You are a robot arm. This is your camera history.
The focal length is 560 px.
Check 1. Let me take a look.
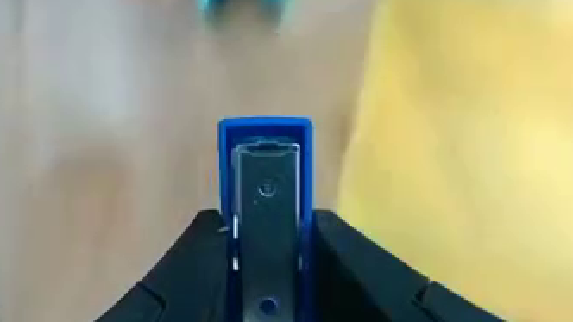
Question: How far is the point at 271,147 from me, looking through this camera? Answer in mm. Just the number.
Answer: 106

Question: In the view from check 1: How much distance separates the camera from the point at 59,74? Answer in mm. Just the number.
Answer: 248

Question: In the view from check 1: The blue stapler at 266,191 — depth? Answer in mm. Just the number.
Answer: 102

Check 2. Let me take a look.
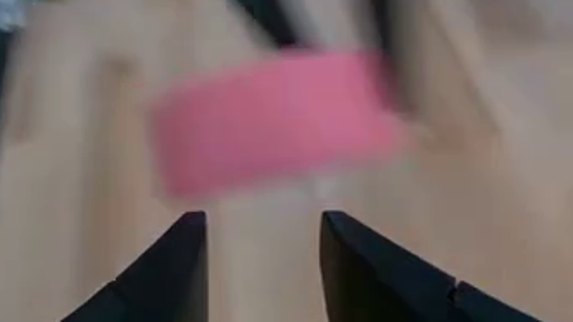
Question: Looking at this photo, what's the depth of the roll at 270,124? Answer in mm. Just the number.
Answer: 114

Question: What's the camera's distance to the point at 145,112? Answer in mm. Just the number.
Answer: 321

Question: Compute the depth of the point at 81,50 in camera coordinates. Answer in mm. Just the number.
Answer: 373

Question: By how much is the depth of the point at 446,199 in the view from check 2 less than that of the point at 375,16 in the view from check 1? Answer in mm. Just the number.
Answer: 41

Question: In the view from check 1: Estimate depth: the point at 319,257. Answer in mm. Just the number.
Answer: 99

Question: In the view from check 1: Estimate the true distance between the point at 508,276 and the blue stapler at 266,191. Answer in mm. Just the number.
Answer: 157

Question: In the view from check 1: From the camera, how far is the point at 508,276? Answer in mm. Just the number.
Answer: 227

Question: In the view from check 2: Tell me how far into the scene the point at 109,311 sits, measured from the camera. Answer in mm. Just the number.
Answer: 66

